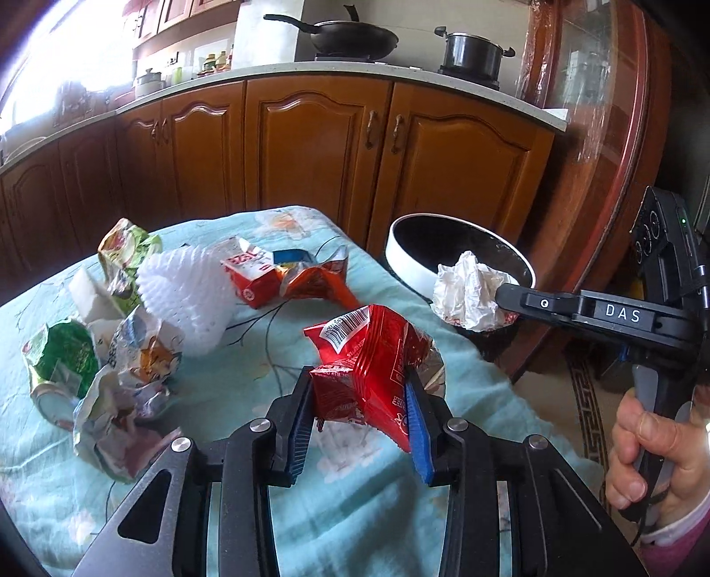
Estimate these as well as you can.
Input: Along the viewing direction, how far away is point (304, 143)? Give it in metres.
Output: I'd say 0.714 metres.
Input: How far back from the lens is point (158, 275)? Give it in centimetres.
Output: Roughly 16.3 centimetres.
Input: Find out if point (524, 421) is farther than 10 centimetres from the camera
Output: yes
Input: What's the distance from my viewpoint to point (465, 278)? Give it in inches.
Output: Its depth is about 7.9 inches.
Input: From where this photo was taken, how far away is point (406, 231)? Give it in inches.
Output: The depth is 15.8 inches.
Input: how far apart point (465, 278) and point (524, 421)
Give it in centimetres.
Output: It comes to 13.7 centimetres.
